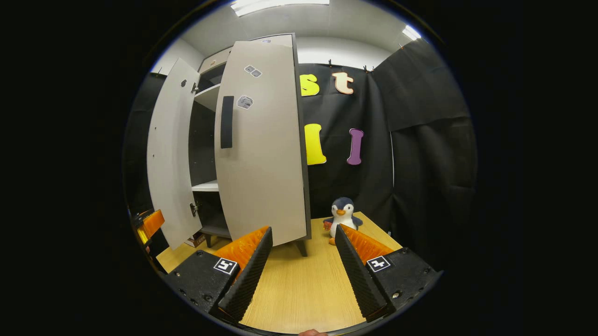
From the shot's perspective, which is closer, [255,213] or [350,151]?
[255,213]

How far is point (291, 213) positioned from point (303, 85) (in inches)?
34.71

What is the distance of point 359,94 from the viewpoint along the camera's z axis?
773mm

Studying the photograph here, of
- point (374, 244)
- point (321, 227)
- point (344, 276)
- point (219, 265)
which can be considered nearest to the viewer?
point (219, 265)

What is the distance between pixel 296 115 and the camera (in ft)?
1.13

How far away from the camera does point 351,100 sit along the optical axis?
0.78 meters

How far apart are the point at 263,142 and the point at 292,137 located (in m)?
0.07

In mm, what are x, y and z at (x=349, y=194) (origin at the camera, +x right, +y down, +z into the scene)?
(349, 123, 935)

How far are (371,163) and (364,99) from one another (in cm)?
55.3

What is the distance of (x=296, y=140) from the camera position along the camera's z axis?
0.35 metres

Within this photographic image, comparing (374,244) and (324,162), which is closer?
(374,244)

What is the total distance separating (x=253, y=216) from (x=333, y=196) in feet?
2.22

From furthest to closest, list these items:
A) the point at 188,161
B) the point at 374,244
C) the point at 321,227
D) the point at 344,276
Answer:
1. the point at 321,227
2. the point at 188,161
3. the point at 344,276
4. the point at 374,244

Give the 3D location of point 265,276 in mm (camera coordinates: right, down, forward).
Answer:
(-104, 338, 319)

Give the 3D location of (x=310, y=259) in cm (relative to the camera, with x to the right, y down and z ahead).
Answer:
(3.8, 31.3, 40.7)

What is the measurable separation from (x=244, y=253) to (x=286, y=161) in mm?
283

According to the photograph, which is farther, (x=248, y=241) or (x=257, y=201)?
(x=257, y=201)

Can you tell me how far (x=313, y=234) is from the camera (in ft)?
1.98

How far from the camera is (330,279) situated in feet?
0.95

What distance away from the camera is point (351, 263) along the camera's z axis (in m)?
0.09

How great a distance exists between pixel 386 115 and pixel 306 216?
1.02 metres

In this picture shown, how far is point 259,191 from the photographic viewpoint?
33.5 cm

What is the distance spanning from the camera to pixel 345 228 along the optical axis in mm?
134
